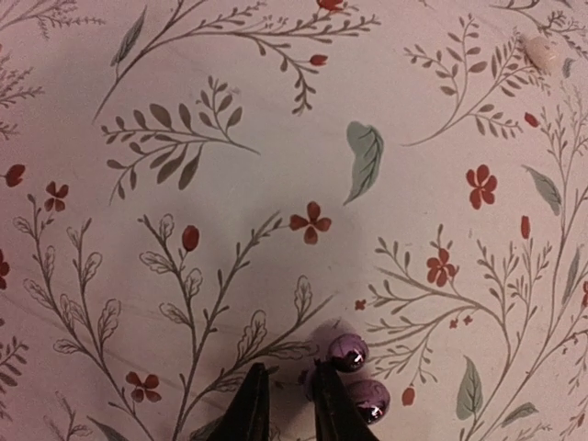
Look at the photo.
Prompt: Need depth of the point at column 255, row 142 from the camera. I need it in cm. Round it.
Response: 10 centimeters

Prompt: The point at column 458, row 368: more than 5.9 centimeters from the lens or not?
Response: Yes

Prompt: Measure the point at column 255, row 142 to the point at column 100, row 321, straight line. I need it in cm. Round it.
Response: 8 centimeters

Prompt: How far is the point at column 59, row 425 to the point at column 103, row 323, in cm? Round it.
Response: 6 centimeters

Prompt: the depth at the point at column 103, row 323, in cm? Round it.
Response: 9 centimeters

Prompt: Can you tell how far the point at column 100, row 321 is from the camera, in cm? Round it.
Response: 9 centimeters

